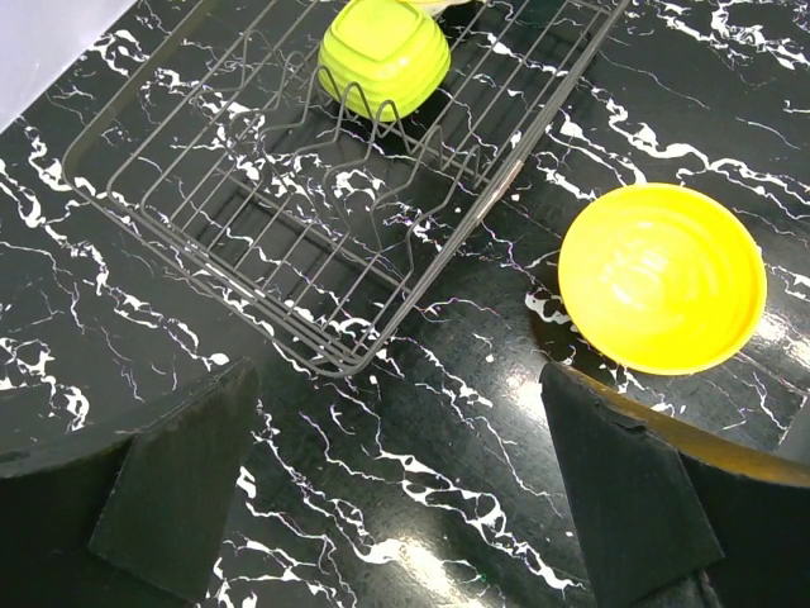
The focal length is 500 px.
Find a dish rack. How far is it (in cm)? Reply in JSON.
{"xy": [308, 214], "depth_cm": 42.2}
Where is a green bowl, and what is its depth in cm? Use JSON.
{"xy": [381, 44], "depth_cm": 37.8}
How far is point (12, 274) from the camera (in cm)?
43.4
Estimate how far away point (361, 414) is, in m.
0.373
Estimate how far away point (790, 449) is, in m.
0.341
